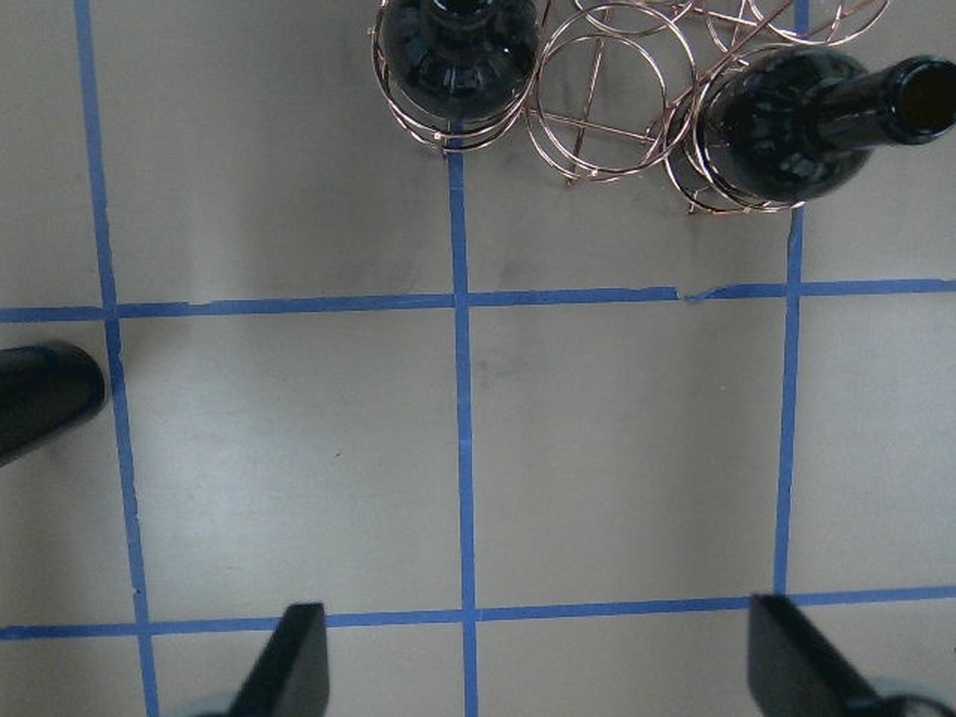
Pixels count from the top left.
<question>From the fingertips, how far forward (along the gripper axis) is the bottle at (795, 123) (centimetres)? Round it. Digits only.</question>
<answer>15</answer>
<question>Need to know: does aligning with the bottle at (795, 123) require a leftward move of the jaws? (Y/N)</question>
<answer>N.</answer>
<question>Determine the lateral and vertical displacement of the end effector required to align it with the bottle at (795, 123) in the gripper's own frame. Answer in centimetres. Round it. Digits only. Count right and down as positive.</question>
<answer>(12, -15)</answer>
